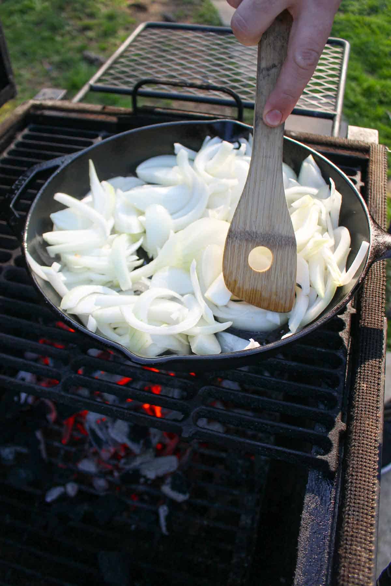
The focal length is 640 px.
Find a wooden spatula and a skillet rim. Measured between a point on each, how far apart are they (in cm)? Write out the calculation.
Wooden spatula: at (265, 200), depth ≈ 56.0 cm
Skillet rim: at (209, 358), depth ≈ 50.1 cm
Difference across the image ≈ 14.3 cm
Depth difference = 56.0 - 50.1 = 5.9 cm
Straight-line distance = sqrt(difference across the image^2 + depth difference^2) = sqrt(14.3^2 + 5.9^2) = 15.5 cm
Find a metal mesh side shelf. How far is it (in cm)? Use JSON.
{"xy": [211, 67], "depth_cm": 92.4}
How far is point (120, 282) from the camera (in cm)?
61.0
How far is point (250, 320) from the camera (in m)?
0.576
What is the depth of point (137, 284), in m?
0.622
